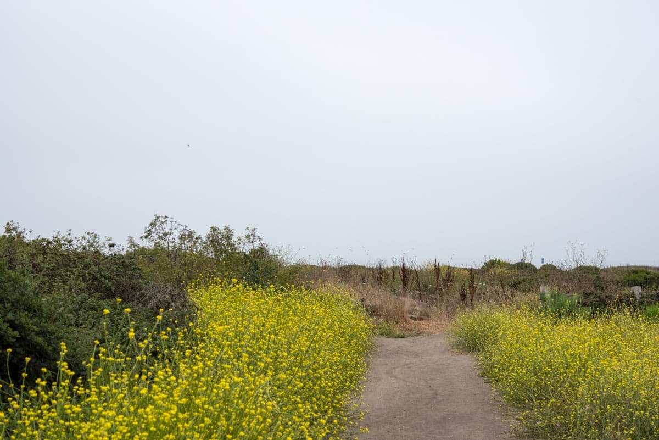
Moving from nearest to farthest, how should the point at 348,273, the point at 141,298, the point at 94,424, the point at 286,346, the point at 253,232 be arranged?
the point at 94,424 → the point at 286,346 → the point at 141,298 → the point at 253,232 → the point at 348,273

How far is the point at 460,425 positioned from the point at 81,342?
4.22m

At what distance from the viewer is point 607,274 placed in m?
25.2

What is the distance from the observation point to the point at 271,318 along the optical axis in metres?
7.25

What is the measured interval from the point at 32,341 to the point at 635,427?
5373 mm

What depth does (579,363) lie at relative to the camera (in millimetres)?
6770

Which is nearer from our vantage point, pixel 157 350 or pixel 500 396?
pixel 157 350

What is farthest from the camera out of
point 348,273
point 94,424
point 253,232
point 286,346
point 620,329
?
point 348,273

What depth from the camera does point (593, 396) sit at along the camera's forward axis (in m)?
6.00

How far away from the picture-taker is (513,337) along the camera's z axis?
28.5 ft

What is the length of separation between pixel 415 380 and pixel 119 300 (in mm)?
5249

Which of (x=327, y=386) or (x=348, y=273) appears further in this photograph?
(x=348, y=273)

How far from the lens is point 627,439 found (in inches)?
206

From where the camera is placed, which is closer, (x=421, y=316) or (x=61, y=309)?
(x=61, y=309)

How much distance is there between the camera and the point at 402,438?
6059 mm

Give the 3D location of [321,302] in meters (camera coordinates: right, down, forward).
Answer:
(-0.16, 1.67, 11.46)

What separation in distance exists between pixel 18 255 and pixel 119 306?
1.61m

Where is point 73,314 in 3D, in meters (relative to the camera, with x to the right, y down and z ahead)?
(-2.97, 1.09, 6.56)

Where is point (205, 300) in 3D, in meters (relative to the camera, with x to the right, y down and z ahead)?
(-2.12, 1.36, 9.65)

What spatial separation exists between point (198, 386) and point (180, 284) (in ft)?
33.0

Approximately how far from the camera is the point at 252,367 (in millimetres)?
5082

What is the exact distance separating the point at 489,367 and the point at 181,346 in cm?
509

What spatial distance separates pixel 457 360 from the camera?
35.1 ft
